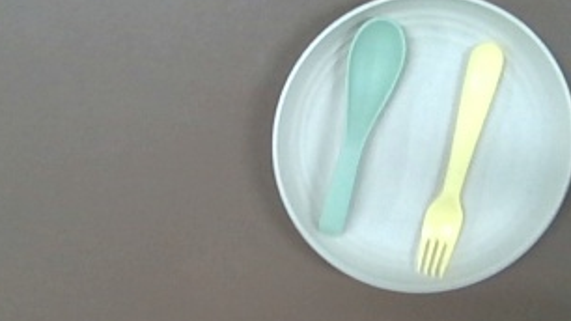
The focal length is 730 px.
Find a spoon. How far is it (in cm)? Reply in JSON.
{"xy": [362, 116], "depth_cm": 49.0}
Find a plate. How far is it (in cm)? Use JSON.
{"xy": [529, 137], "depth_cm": 49.8}
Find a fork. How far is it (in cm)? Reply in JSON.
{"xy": [463, 155], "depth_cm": 49.6}
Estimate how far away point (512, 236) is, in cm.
51.1
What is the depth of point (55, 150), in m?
0.518
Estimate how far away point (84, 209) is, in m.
0.528
